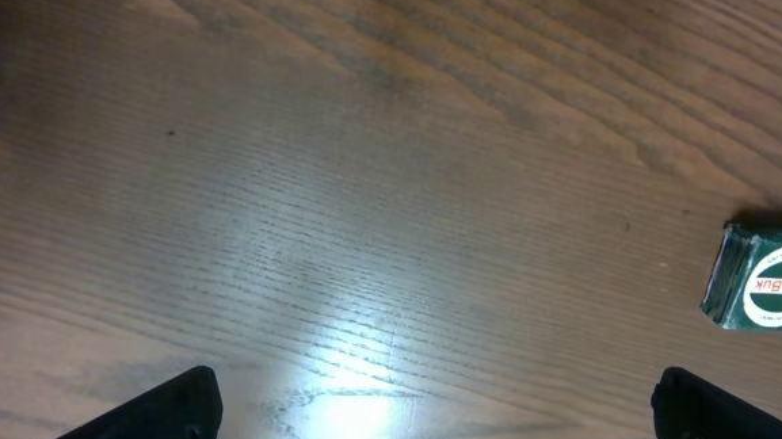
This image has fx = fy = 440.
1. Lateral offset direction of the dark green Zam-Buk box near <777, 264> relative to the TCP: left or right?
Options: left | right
right
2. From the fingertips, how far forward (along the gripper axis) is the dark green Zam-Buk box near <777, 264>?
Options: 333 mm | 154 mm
154 mm
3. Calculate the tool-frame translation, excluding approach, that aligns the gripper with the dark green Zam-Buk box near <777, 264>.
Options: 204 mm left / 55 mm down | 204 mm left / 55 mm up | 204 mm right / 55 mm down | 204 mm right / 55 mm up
204 mm right / 55 mm down
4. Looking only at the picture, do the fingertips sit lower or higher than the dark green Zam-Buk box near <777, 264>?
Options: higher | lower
lower
